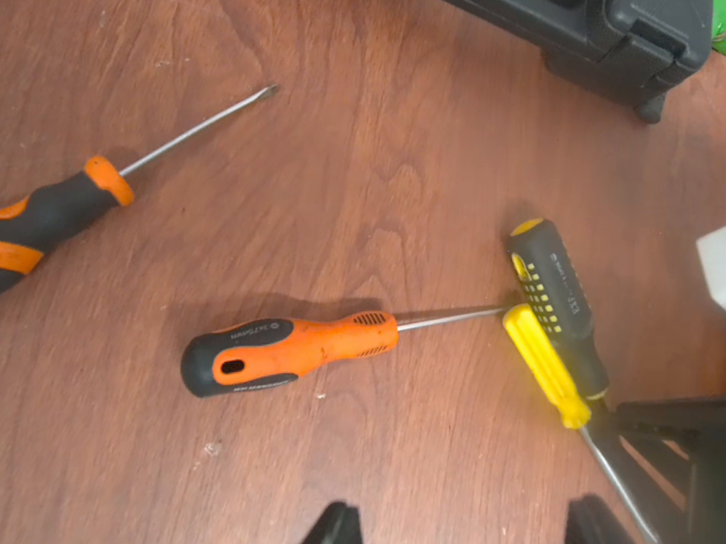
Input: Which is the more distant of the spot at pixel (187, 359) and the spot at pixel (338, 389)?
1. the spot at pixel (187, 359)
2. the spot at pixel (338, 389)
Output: 2.
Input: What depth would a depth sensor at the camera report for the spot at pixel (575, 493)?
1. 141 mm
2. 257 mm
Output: 2.
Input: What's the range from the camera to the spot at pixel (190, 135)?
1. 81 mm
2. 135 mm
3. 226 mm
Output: 3.
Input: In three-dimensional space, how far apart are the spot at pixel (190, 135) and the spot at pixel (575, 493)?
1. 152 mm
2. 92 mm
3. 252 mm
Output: 3.
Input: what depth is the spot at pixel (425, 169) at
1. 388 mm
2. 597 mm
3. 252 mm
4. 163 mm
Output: 3.
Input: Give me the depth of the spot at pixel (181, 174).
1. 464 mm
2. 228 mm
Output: 2.
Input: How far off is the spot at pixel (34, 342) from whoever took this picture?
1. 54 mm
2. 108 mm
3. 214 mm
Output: 3.
